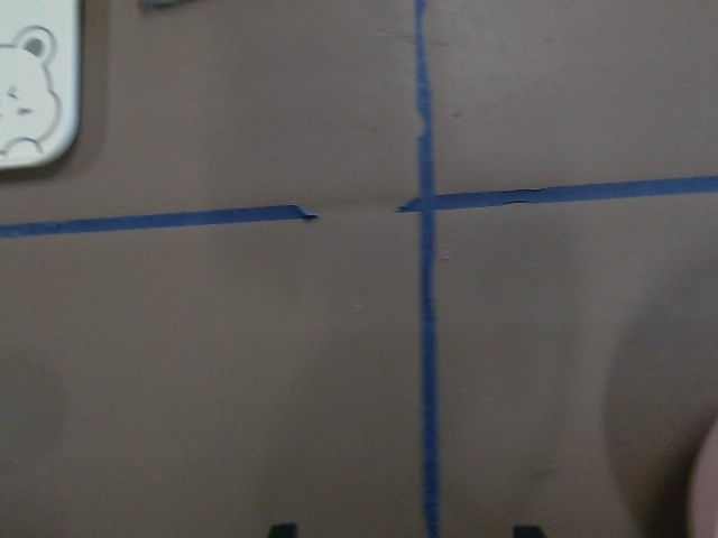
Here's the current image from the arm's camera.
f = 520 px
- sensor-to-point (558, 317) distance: 12.6 inches
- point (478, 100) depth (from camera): 13.3 inches
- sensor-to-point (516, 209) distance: 12.9 inches
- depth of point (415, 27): 13.6 inches
